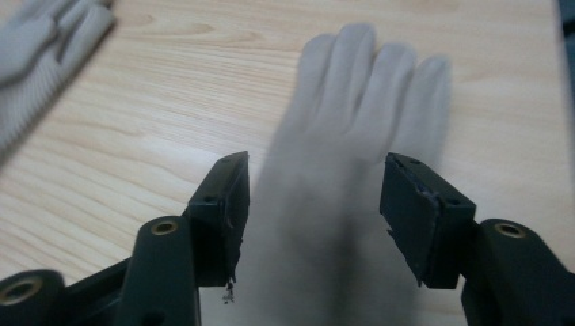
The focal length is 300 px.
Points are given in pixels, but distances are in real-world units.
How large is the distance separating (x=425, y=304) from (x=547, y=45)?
183 mm

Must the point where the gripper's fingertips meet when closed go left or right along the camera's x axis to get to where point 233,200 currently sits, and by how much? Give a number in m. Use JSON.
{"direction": "left", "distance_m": 0.024}

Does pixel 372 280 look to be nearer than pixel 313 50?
Yes

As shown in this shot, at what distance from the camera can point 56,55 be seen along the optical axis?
0.623ft

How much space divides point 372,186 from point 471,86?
93 mm

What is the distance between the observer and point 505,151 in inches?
6.03

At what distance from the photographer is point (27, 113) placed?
0.606 ft

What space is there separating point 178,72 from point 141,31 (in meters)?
0.06

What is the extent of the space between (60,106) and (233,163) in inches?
6.37

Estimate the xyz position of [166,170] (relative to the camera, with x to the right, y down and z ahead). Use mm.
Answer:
(-65, 4, 159)

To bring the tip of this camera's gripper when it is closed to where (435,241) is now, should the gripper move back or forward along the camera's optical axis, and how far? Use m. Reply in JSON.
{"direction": "back", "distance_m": 0.041}

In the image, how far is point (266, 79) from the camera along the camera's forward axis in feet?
0.61

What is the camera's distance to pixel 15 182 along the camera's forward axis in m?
0.16

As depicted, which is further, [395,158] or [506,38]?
[506,38]

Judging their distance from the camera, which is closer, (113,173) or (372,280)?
(372,280)

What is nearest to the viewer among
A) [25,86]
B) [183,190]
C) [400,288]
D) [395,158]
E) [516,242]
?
[516,242]

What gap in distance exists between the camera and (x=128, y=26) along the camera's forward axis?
21.9 centimetres

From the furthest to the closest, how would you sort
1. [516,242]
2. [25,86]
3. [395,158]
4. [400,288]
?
[25,86], [400,288], [395,158], [516,242]

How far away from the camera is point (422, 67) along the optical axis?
0.568 ft

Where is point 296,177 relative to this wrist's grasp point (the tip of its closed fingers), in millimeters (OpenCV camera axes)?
(-4, 1, 40)

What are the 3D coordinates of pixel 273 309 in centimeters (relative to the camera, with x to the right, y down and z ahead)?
(-0.6, 6.2, 12.4)

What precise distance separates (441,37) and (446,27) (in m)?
0.01

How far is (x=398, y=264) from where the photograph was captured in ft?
0.42

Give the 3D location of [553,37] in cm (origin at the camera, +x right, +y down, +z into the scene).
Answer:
(17.2, -8.1, 18.9)

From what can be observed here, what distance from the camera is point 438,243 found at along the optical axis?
0.235ft

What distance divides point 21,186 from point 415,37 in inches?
10.00

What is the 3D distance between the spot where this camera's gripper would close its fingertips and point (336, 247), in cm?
4.1
